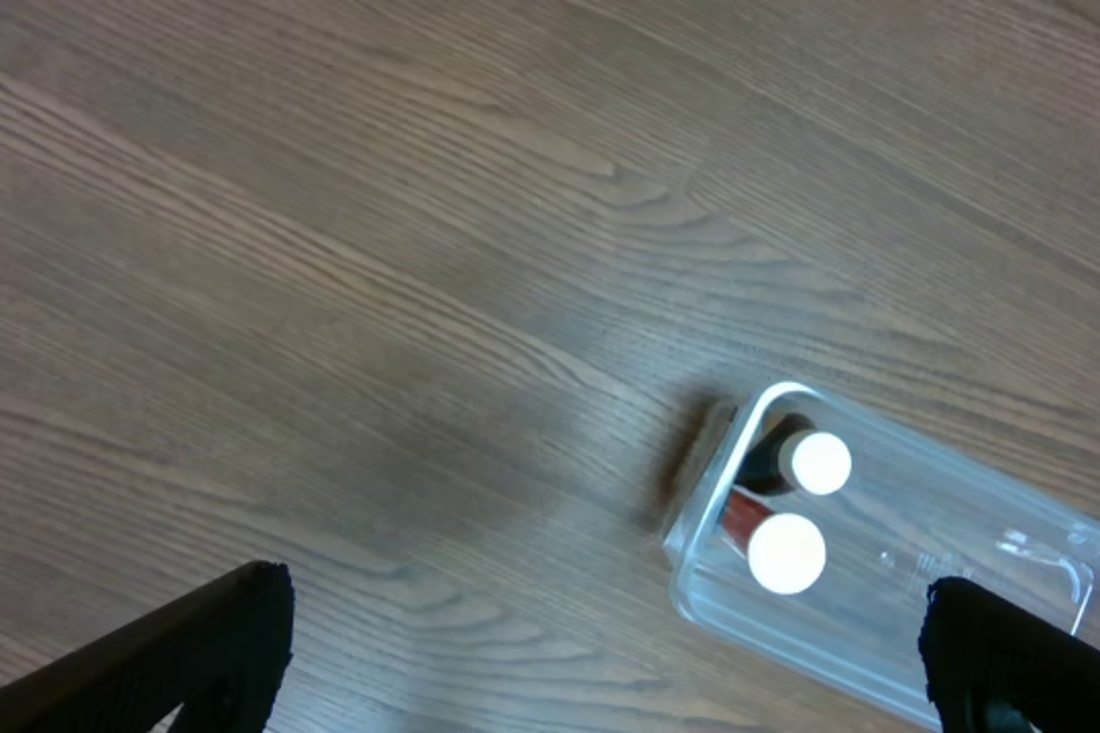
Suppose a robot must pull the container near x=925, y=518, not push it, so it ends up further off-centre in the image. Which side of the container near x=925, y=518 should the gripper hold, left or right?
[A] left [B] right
B
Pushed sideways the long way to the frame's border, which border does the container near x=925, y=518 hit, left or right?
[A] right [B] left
B
